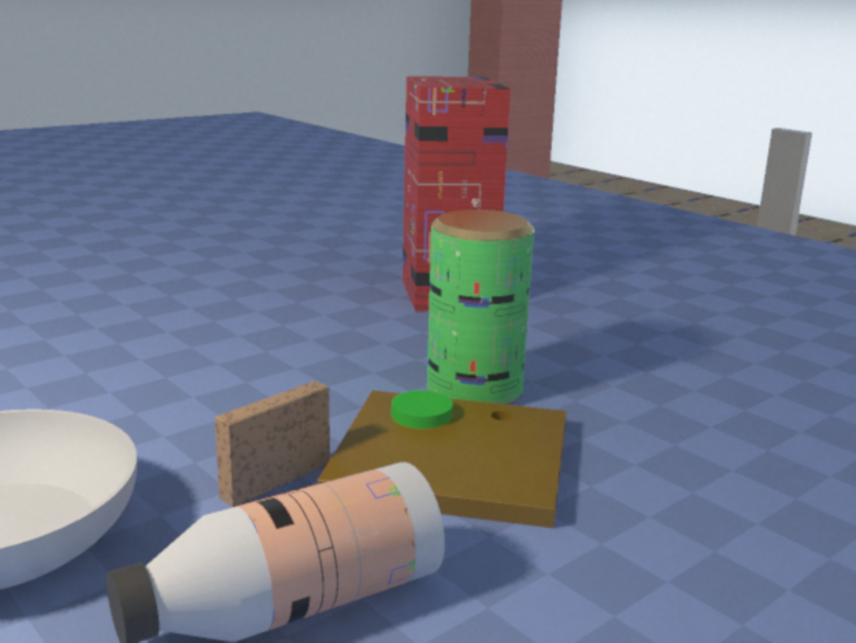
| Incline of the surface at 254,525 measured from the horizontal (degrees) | 16° |
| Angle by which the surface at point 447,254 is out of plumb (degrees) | 0° |
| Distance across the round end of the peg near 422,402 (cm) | 4 centimeters |
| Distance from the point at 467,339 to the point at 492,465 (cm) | 10 centimeters |
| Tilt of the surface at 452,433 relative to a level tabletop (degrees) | 0° |
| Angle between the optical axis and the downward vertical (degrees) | 70° |
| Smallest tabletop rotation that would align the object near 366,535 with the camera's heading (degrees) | 58° |
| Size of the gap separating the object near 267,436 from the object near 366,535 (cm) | 6 centimeters |
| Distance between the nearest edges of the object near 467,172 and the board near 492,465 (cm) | 19 centimeters |
